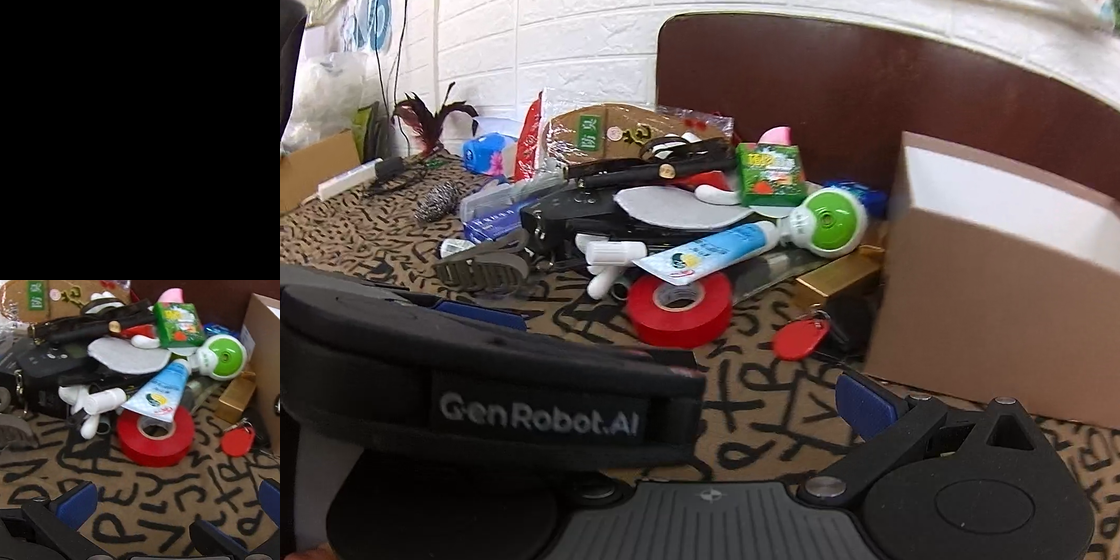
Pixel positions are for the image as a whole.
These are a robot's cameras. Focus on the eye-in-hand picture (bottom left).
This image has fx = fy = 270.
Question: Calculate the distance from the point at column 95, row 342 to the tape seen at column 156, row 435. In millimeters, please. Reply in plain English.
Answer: The direct distance between the point at column 95, row 342 and the tape seen at column 156, row 435 works out to 118 mm.

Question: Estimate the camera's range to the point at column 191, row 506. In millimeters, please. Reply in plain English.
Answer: Judging by eye, the point at column 191, row 506 is 211 mm from the camera.

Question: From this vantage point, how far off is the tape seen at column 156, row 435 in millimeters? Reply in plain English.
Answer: In this image, the depth of the tape seen at column 156, row 435 is roughly 262 mm.

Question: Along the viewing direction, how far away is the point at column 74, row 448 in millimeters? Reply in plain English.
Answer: In camera coordinates, the point at column 74, row 448 has a depth of 250 mm.

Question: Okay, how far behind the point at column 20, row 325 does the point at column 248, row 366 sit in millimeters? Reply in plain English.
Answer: From the viewpoint, the point at column 248, row 366 is farther than the point at column 20, row 325 by approximately 93 mm.

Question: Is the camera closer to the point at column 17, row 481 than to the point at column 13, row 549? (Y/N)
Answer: N.

